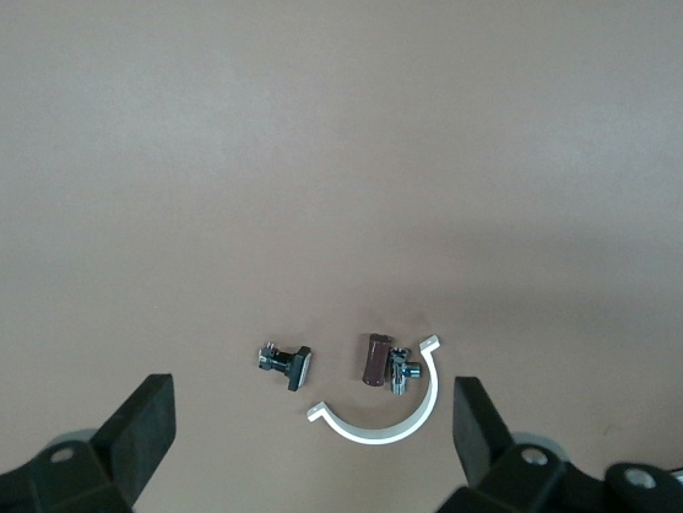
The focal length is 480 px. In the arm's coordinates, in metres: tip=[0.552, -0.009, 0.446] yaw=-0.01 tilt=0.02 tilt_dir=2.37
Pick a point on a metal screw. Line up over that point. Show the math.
Metal screw: at (638, 476)
Going straight down, the gripper lands at: (341, 246)
Error right in the image ≈ 0.072 m
Error up in the image ≈ 0.015 m, ignoring height (the point only appears below the landing spot because of the viewpoint)
Image right, in the arm's axes = (cos(yaw), sin(yaw)) = (cos(-0.01), sin(-0.01)) = (1.000, -0.010)
Image up, in the arm's axes = (-sin(yaw), cos(yaw)) = (0.010, 1.000)
Move = error right · image right + error up · image up = 0.072 · (1.000, -0.010) + 0.015 · (0.010, 1.000) = (0.072, 0.014) m
Target = tip + move = (0.552, -0.009) + (0.072, 0.014) = (0.624, 0.005) m
Distance to move = √(0.072² + 0.014²) = 0.073 m
Lined up before moving (within 0.02 m)? 0.073 ≥ 0.02, so no
